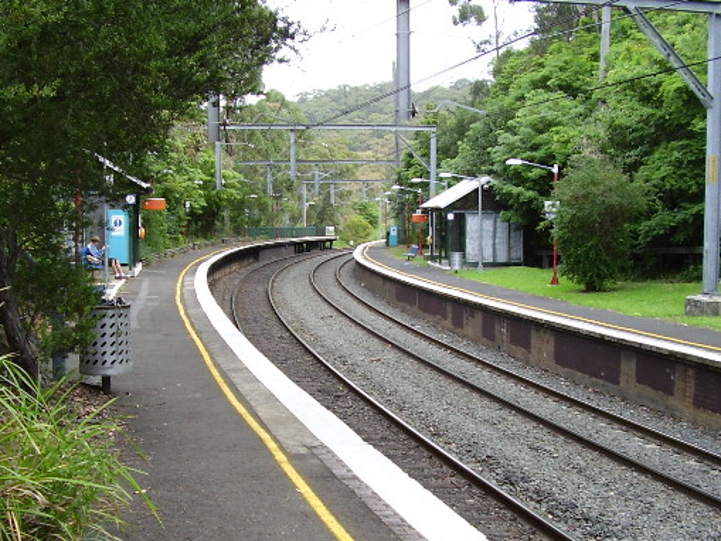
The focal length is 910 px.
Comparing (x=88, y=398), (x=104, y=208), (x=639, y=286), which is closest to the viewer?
(x=88, y=398)

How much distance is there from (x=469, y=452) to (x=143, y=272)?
2382 centimetres

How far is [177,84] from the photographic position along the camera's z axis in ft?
31.6

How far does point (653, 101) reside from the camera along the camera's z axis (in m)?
34.0

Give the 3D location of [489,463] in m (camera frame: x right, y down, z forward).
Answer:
(1.55, 2.33, 10.94)

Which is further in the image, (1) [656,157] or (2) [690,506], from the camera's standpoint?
(1) [656,157]

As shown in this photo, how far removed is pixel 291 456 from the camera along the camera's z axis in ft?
27.1

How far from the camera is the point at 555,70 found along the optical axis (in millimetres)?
48834

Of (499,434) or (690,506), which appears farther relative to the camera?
(499,434)

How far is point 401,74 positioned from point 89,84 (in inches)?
239

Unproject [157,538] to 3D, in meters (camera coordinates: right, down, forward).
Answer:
(-1.31, 1.74, 5.85)

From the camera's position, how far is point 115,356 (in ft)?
36.3

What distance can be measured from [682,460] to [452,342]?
11.8 meters

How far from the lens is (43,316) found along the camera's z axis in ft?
32.9

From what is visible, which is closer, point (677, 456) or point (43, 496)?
point (43, 496)

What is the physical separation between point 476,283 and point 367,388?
1693cm

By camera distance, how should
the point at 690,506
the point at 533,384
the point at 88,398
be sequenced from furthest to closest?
the point at 533,384 → the point at 88,398 → the point at 690,506

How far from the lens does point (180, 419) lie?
1001 centimetres

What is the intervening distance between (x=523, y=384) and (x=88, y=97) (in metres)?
10.7

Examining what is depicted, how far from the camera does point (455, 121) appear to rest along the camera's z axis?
64478mm

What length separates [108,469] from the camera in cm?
558

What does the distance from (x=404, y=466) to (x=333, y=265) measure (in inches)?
1686

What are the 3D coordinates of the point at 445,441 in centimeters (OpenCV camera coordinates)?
(114, 228, 1215)
